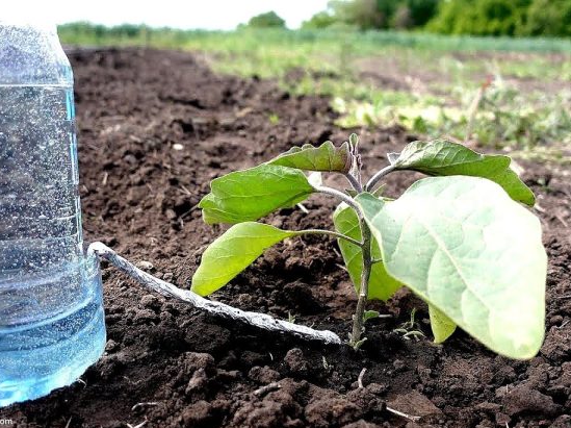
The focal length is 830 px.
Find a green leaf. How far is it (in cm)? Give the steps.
Location: (467, 257)
Endpoints: (361, 195), (544, 330)
Size in pixels = √((544 − 361)² + (330 − 195)²) = 227 px
Actual size ≈ 10.4 cm
Depth = focal length × actual size ÷ size in pixels = 830 × 10.4 ÷ 227 = 38.0 cm
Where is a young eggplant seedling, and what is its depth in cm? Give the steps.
Location: (404, 237)
Endpoints: (204, 197), (544, 269)
Size in pixels = √((544 − 204)² + (269 − 197)²) = 348 px
Actual size ≈ 16.8 cm
Depth = focal length × actual size ÷ size in pixels = 830 × 16.8 ÷ 348 = 40.1 cm
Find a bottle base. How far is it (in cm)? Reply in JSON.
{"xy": [6, 348], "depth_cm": 45.3}
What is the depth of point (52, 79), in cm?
47.7
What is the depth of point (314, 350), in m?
0.489
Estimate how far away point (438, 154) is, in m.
0.449
